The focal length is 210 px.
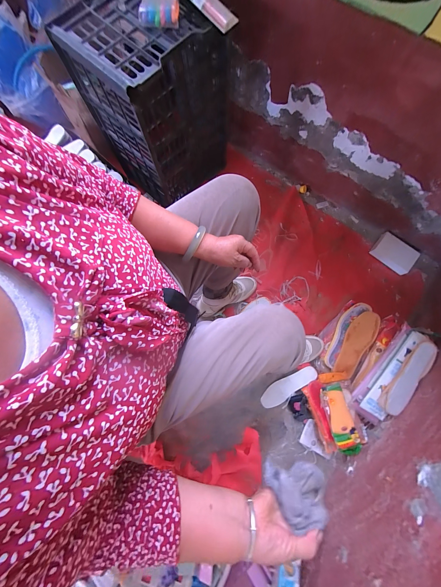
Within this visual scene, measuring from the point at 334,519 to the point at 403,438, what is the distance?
31.1 cm

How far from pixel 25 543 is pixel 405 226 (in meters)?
1.156

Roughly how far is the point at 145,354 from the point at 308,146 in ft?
2.988

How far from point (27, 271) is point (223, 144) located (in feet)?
3.025

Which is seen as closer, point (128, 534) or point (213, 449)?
point (128, 534)

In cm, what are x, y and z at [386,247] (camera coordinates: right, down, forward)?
(67.9, -18.9, 87.4)

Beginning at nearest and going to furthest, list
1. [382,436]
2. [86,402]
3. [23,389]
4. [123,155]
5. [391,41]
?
[23,389] → [86,402] → [391,41] → [382,436] → [123,155]

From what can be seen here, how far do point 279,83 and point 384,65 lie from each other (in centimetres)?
29.3

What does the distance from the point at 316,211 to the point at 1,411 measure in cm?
104.6

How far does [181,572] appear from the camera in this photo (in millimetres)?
587

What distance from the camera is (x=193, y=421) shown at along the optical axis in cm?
75.7

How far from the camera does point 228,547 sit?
287 mm

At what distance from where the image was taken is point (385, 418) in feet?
2.178

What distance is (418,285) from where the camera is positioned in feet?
2.807

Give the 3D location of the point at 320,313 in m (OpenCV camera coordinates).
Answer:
(0.386, 0.077, 0.824)

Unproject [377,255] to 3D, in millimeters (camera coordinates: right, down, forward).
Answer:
(645, -156, 877)

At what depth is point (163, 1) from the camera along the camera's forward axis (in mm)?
498

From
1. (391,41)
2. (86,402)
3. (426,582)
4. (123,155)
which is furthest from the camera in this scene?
(123,155)

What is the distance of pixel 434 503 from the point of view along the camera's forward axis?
45.9 cm

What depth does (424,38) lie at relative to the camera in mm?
443

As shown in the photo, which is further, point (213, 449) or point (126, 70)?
point (213, 449)

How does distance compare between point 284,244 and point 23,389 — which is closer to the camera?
point 23,389

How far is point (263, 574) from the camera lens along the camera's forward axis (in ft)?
2.007
